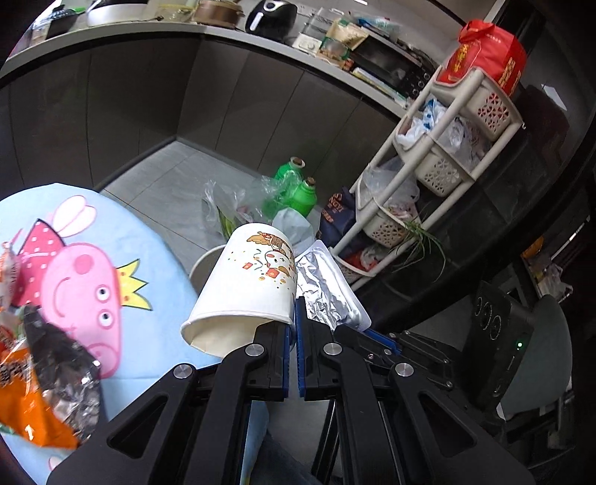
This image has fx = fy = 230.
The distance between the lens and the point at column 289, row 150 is 1.160 meters.
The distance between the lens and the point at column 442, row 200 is 0.653 meters.
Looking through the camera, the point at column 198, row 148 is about 1.277 meters away.
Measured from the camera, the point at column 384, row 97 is 0.820 meters away.
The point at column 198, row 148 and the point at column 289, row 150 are 0.610 meters apart.
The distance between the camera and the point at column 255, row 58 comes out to 0.823 meters.
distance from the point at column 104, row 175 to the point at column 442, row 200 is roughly 1.443 meters
